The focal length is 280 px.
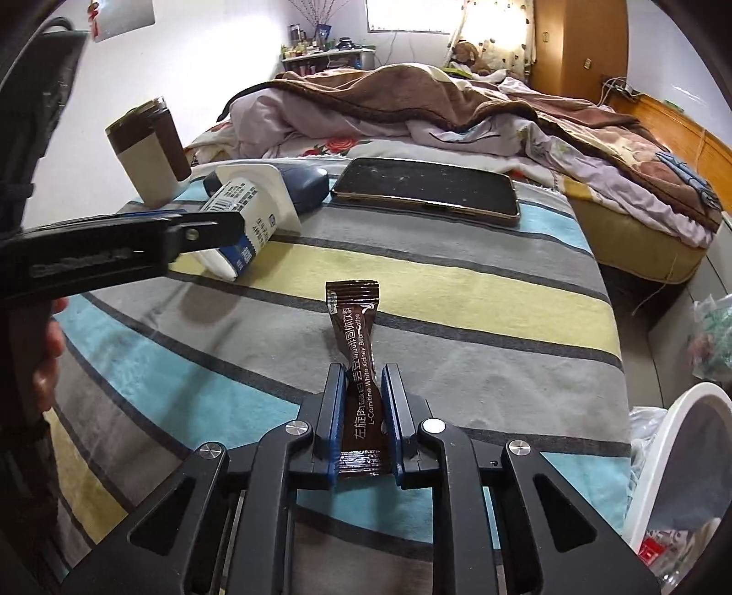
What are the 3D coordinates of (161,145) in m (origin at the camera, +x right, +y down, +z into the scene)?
(-0.210, -0.168, 0.210)

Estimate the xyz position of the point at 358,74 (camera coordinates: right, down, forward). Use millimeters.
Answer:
(1, -850, 792)

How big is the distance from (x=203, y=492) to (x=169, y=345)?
12.8cm

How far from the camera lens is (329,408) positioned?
0.089m

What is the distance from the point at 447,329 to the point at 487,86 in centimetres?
187.5

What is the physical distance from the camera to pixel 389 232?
0.194m

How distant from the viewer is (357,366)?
4.48 inches

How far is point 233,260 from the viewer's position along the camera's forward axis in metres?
0.153

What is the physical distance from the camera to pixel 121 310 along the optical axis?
0.556 feet

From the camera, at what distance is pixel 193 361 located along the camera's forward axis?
139 mm

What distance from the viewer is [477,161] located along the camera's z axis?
52.7cm

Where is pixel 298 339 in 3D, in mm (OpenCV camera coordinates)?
(-31, 19, 144)

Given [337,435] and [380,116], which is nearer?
[337,435]

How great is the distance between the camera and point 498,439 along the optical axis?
0.099 metres

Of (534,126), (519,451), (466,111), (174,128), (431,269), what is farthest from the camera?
(466,111)

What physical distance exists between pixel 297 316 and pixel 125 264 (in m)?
0.100

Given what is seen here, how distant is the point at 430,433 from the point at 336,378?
44 millimetres

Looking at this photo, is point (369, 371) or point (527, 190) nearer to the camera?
point (369, 371)

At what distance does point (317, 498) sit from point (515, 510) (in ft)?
0.253

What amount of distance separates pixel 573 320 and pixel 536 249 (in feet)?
0.213

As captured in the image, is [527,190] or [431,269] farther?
[527,190]

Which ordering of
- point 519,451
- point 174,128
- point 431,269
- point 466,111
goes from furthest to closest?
point 466,111
point 174,128
point 431,269
point 519,451

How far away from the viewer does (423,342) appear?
136 mm
